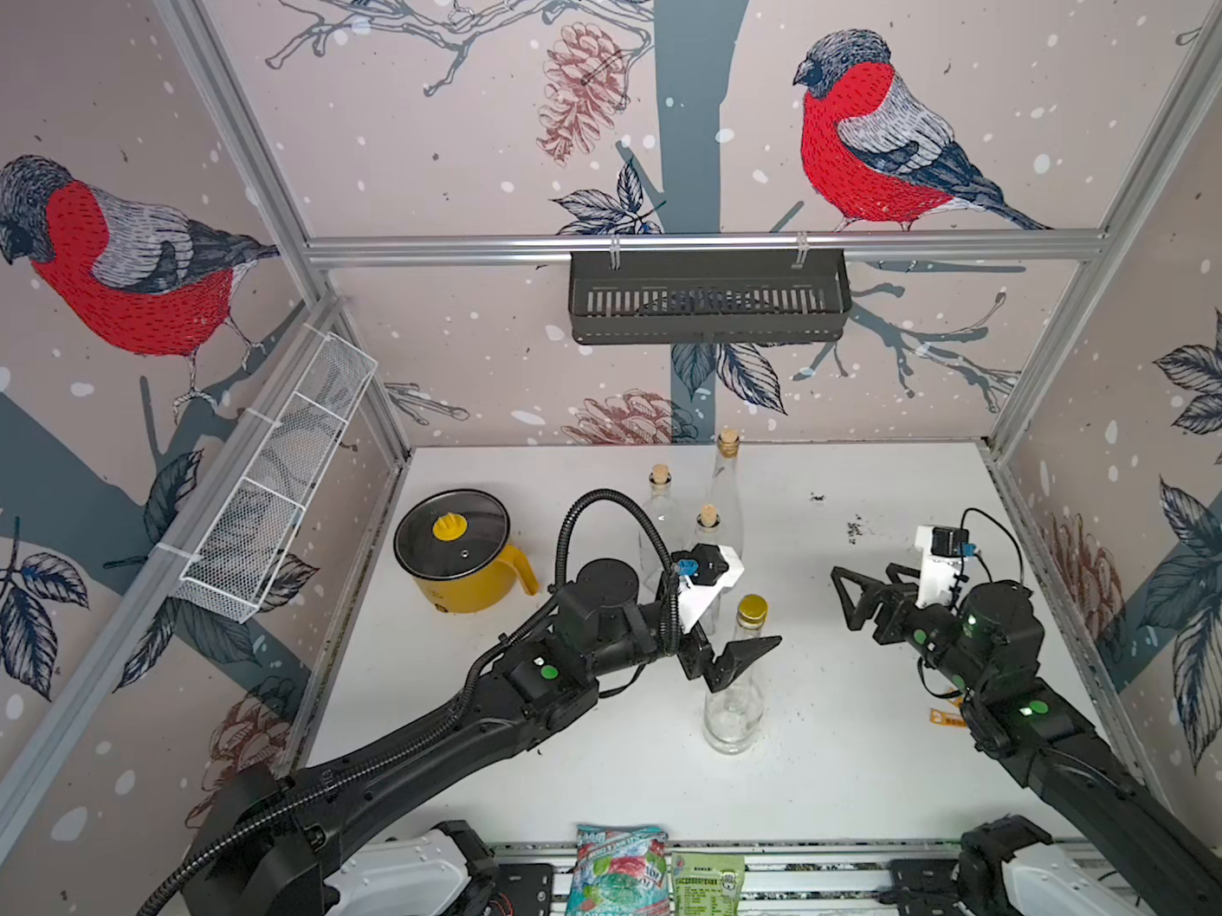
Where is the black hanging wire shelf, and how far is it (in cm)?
(611, 303), 94.9 cm
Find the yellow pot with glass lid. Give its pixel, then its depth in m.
(458, 557), 0.921 m
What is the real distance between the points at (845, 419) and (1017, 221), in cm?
42.3
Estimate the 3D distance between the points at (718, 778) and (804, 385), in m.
0.70
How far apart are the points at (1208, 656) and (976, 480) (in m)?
0.50
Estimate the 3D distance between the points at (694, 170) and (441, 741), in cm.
79.8
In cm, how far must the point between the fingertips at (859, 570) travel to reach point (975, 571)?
15.0
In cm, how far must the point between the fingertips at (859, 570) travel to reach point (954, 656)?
16.8
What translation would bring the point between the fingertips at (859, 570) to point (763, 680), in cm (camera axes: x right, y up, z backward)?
-11.7, -14.6, -2.6
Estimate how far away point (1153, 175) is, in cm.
84.8
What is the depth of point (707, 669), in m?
0.65
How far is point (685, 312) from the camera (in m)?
1.07
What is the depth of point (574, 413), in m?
1.22
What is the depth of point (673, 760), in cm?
86.3
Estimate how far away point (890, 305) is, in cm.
104.8
